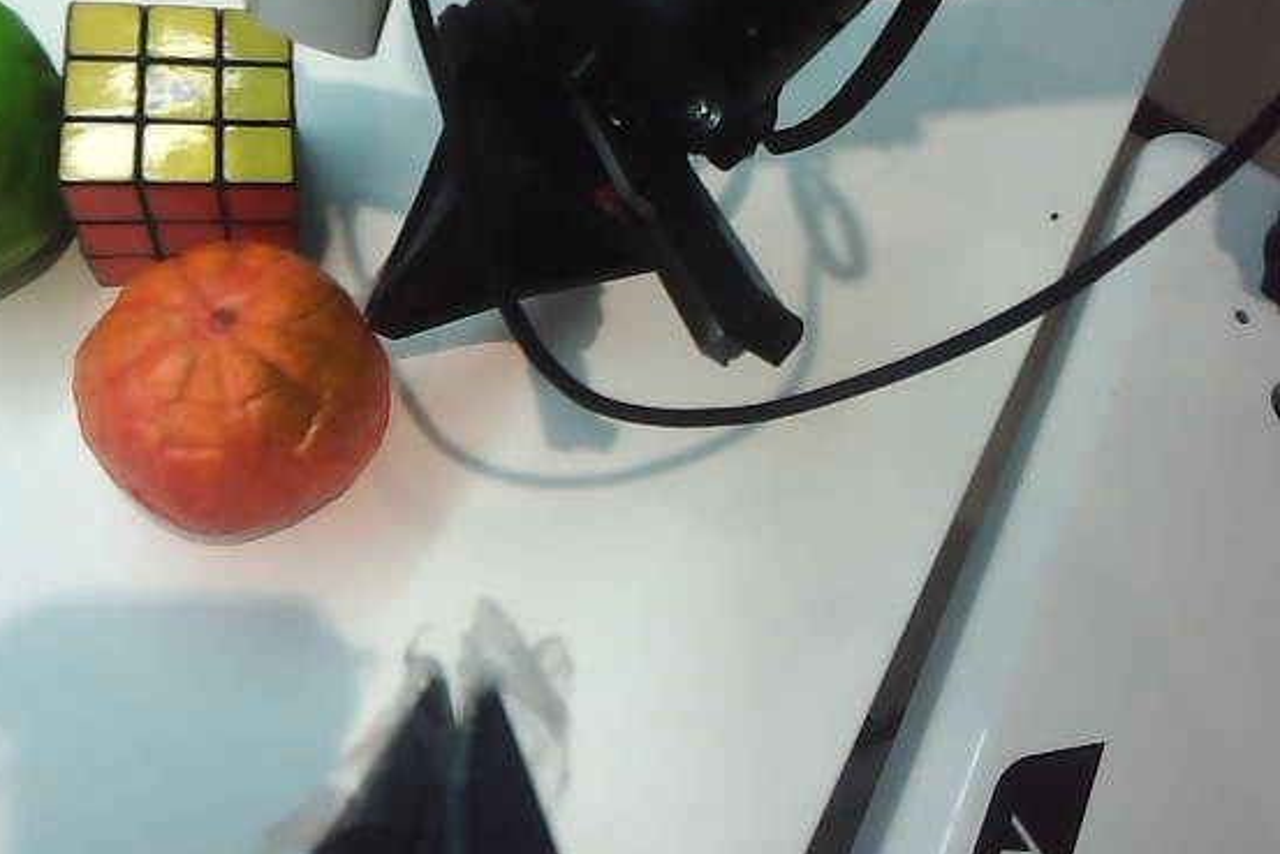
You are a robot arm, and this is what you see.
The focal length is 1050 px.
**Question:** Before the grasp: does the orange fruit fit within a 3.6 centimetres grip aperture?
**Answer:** Nope.

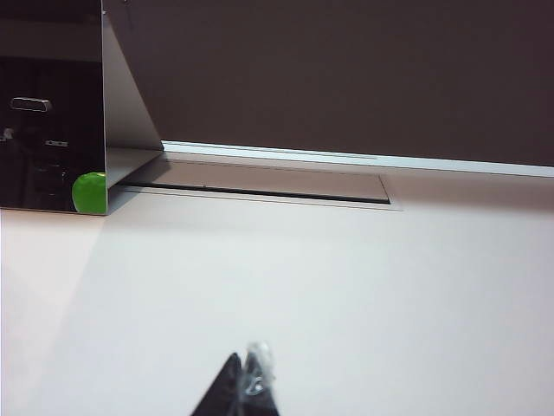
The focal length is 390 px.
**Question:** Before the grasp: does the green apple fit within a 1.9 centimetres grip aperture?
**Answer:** Nope.

